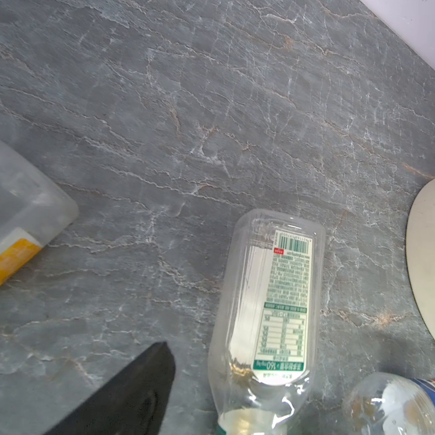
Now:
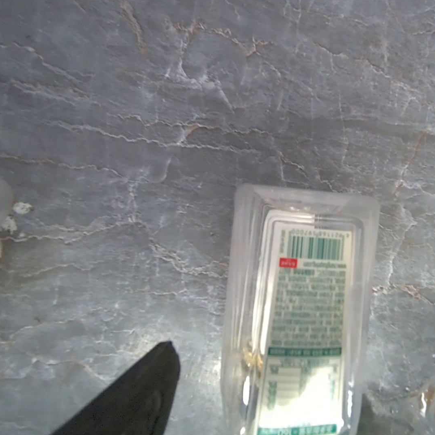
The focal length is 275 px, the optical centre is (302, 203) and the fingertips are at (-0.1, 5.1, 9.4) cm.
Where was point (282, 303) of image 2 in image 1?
[274, 274]
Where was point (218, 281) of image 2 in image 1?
[206, 295]
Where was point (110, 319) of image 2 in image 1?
[111, 320]
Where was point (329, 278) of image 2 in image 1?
[300, 263]
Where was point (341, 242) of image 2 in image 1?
[307, 244]
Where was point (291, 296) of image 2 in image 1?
[279, 271]
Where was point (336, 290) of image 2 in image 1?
[304, 270]
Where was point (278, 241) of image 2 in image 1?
[273, 238]
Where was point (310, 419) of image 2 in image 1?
[287, 357]
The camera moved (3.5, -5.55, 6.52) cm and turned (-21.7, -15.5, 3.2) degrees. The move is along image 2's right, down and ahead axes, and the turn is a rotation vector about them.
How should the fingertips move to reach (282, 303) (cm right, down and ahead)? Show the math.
Same point in image 1: (274, 274)
Lens distortion: small
With the camera's turn undone = (274, 274) rotated by (21.7, 15.5, -3.2) degrees = (351, 167)
Shift in y = 167 - 303 = -136 px
Pixels from centre = 167 - 203 = -36 px
Depth = (focal length * move down - pixels from centre * move ahead) / shift = (275 * (-5.55) - (-36) * 6.52) / (-136) = (-1526.25 - (-234.72)) / (-136) = -1291.53 / (-136) = 9.5 cm
Right of the camera ≈ -0.7 cm
Down from the camera ≈ 3.2 cm
Offset = (right, down, depth) - fingertips = (-0.7, 3.2, 9.5) - (-0.1, 5.1, 9.4) = (-0.6, -1.9, 0.1) cm
Between the fingers? maybe
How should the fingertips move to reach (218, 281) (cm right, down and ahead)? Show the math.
Same point in image 1: (206, 295)
Lens distortion: small
With the camera's turn undone = (206, 295) rotated by (21.7, 15.5, -3.2) degrees = (289, 188)
Shift in y = 188 - 281 = -93 px
Pixels from centre = 188 - 203 = -15 px
Depth = (focal length * move down - pixels from centre * move ahead) / shift = (275 * (-5.55) - (-15) * 6.52) / (-93) = (-1526.25 - (-97.8)) / (-93) = -1428.45 / (-93) = 15.4 cm
Right of the camera ≈ -4.7 cm
Down from the camera ≈ 4.1 cm
Offset = (right, down, depth) - fingertips = (-4.7, 4.1, 15.4) - (-0.1, 5.1, 9.4) = (-4.6, -1.0, 6.0) cm
Between the fingers? no
